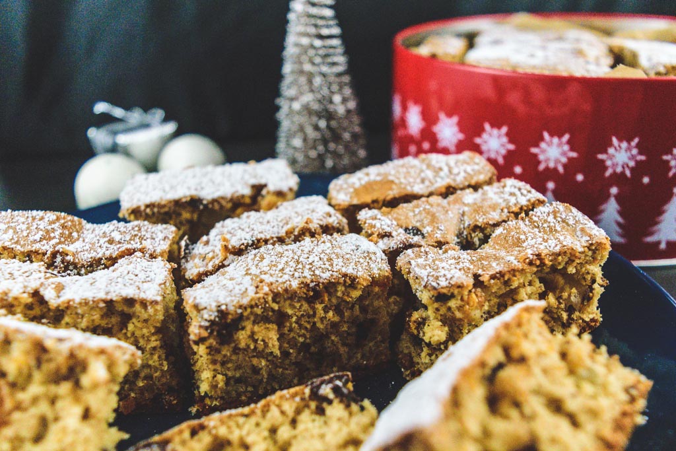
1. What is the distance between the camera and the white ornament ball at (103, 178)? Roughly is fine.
42 cm
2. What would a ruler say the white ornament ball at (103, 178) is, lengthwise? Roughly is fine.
4 cm
